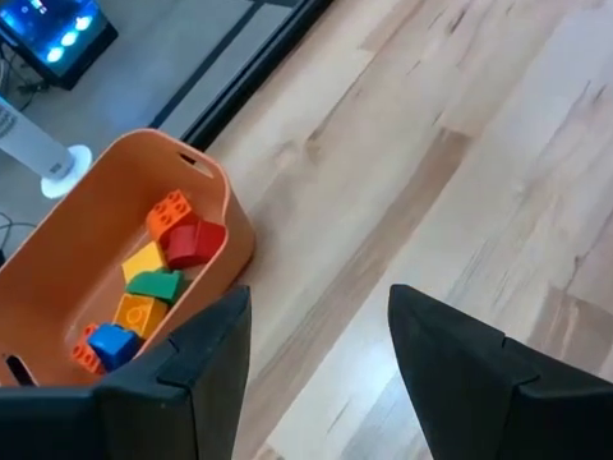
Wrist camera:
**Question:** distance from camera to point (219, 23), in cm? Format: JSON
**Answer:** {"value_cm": 212.5}

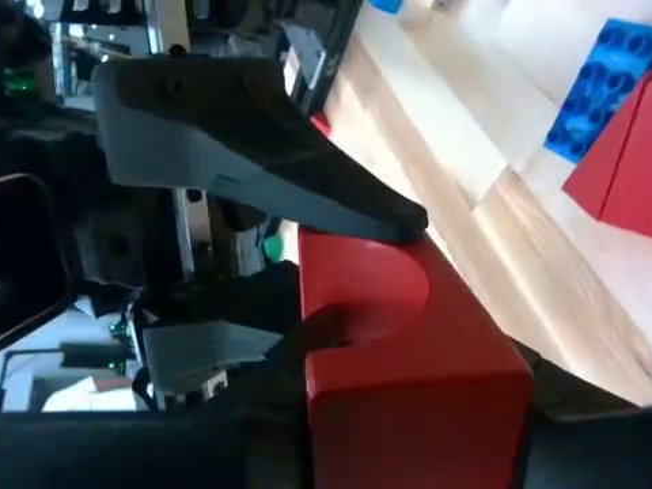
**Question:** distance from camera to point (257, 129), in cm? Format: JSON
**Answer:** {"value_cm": 12.3}

